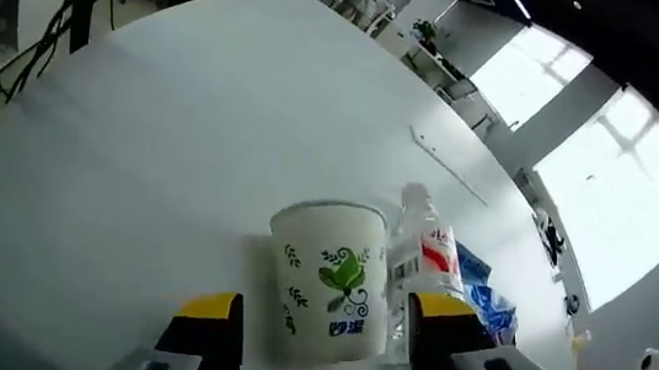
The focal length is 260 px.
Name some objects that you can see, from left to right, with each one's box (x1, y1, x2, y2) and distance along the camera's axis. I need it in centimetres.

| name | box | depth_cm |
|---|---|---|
| white paper cup | [270, 200, 387, 364] | 11.6 |
| clear plastic bottle | [386, 183, 465, 364] | 18.7 |
| blue plastic wrapper | [456, 242, 518, 345] | 21.5 |

